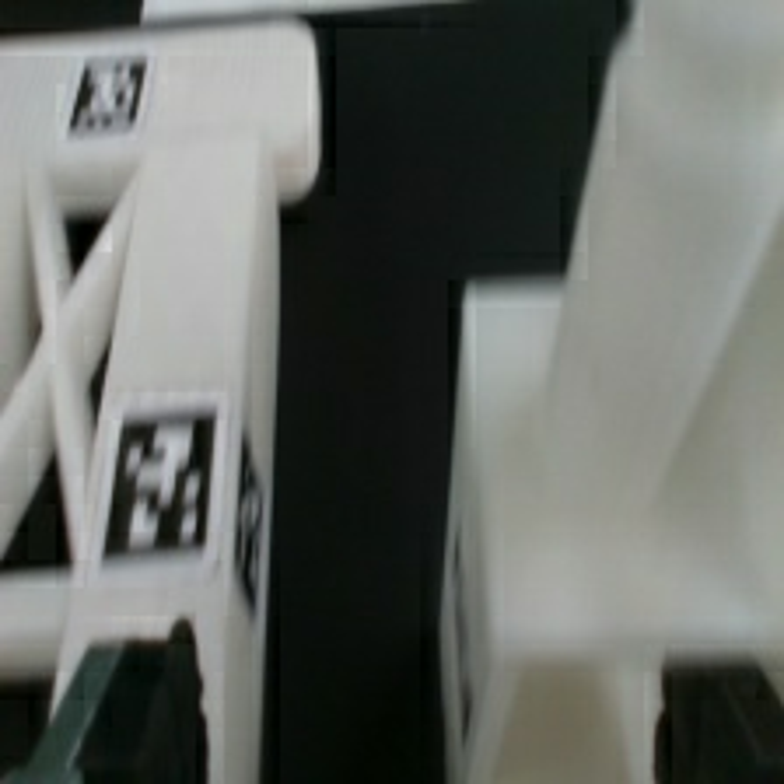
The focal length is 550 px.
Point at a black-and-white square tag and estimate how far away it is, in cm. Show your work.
Pixel: (166, 463)
Endpoints: (113, 481), (211, 488)
Size in pixels = √((211 − 113)² + (488 − 481)²) = 98 px
Actual size ≈ 2.0 cm
Distance from the camera = focal length × actual size / size in pixels = 550 × 2.0 / 98 = 11.2 cm
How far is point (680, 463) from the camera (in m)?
0.068
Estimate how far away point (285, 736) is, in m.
0.124
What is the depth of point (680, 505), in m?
0.067
